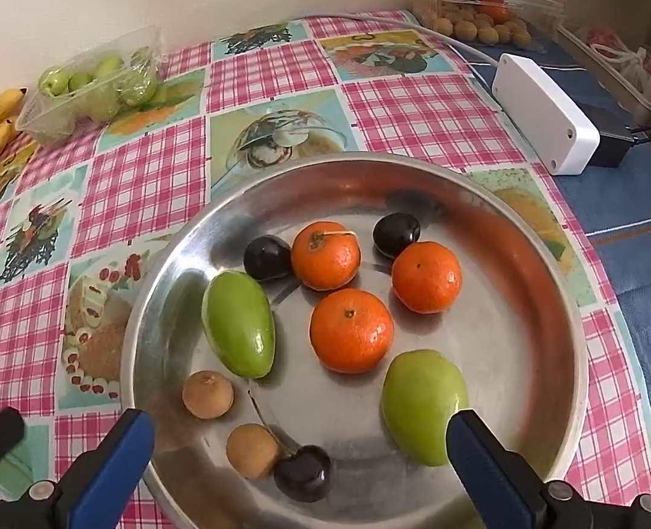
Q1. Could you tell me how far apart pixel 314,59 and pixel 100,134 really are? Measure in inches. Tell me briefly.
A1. Going straight from pixel 314,59 to pixel 100,134 covers 9.2 in.

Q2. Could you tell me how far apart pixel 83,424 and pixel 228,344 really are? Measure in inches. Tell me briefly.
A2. Going straight from pixel 83,424 to pixel 228,344 covers 4.7 in.

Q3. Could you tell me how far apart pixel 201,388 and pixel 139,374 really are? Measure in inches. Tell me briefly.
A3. Going straight from pixel 201,388 to pixel 139,374 covers 1.3 in.

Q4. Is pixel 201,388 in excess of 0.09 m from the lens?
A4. Yes.

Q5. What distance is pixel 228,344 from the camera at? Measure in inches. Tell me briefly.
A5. From the viewpoint of this photo, pixel 228,344 is 6.5 in away.

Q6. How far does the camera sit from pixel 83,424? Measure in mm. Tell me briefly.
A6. Measured from the camera, pixel 83,424 is 174 mm away.

